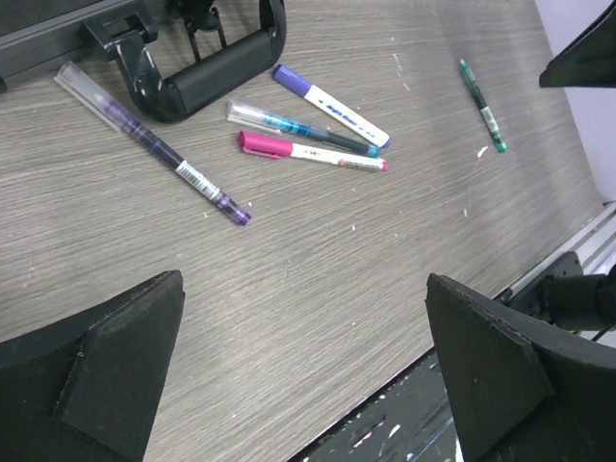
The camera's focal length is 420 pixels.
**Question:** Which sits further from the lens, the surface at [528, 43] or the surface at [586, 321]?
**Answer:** the surface at [528, 43]

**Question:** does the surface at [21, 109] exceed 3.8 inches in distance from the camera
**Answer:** yep

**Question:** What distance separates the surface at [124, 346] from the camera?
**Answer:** 4.1 inches

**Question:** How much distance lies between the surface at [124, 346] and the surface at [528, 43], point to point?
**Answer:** 27.0 inches

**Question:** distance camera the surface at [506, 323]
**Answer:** 3.7 inches

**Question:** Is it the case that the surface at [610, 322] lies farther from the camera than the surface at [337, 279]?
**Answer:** yep

